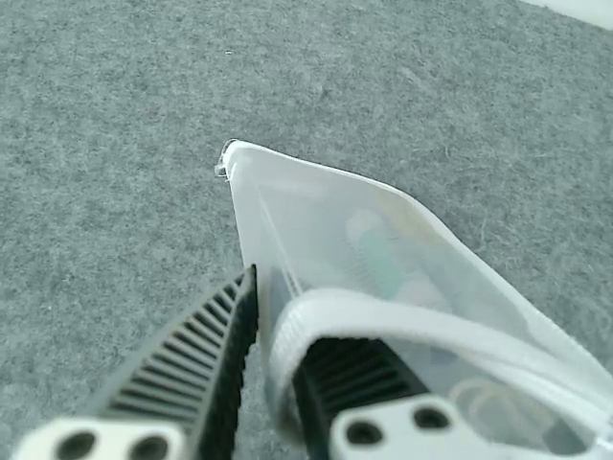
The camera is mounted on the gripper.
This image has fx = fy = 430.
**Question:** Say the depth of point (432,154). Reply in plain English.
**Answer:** The camera depth at point (432,154) is 30.1 cm.

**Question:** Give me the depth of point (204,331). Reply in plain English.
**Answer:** In this image, the depth of point (204,331) is roughly 10.5 cm.

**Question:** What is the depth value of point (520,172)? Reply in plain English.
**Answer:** In camera coordinates, point (520,172) has a depth of 30.3 cm.

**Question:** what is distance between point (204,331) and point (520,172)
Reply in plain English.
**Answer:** Measured point to point, point (204,331) and point (520,172) are 27.2 cm apart.

